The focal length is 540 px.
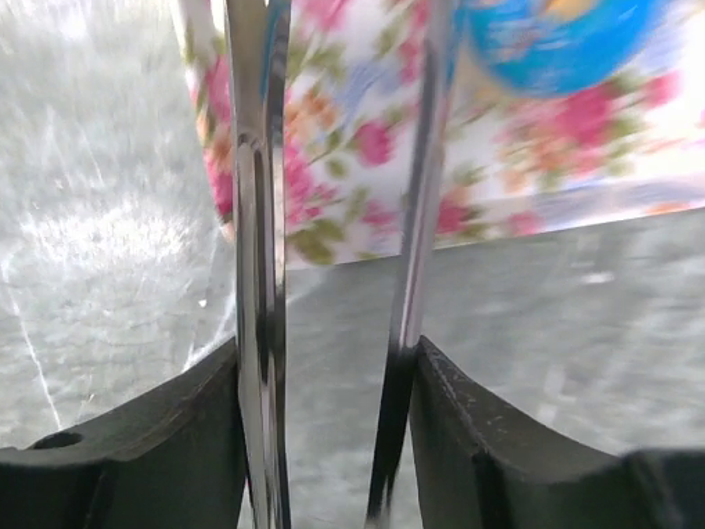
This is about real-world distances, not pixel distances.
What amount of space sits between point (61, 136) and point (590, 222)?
0.622ft

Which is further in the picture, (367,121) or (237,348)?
(367,121)

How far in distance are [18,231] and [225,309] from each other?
77 mm

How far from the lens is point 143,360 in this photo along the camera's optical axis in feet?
0.703

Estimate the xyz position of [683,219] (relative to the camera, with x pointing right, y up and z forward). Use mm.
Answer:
(141, 19, 228)

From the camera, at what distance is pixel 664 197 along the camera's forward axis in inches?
8.23

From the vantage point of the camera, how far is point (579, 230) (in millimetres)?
223

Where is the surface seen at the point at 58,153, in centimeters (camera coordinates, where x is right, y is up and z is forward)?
(-9.9, 3.7, 18.3)

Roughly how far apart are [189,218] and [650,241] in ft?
0.622

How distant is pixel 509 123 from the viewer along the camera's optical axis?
19.9cm

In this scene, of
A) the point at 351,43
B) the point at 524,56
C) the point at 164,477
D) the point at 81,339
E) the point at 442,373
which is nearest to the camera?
the point at 164,477

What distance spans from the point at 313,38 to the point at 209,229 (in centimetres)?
7.6

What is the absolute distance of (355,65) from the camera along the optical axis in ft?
0.603

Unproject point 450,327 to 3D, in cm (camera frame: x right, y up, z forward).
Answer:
(4.2, -2.7, 23.0)

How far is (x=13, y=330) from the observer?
0.663 ft

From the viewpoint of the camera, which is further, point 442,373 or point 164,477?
point 442,373

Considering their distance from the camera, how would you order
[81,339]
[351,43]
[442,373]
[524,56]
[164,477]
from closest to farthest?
[164,477] → [442,373] → [524,56] → [351,43] → [81,339]

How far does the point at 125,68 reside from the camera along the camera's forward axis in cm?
17.7

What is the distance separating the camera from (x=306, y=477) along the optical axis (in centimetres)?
24.7

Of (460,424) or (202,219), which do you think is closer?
(460,424)

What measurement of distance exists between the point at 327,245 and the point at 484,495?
0.143 metres

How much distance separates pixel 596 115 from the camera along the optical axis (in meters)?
0.203

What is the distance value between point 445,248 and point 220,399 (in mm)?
132
